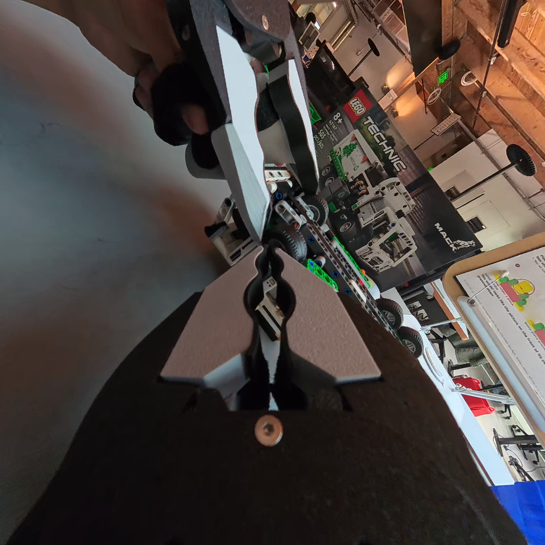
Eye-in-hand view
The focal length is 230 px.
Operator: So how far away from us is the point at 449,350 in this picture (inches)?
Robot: 151.7 inches from the camera.
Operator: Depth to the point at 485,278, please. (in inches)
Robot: Close to 16.5 inches.
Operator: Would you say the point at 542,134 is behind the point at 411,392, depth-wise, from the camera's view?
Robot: Yes.
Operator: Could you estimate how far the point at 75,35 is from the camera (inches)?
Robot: It's roughly 9.0 inches from the lens.
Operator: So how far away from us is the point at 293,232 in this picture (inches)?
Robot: I'd estimate 5.7 inches.
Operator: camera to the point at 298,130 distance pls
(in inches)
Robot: Looks like 6.9 inches.
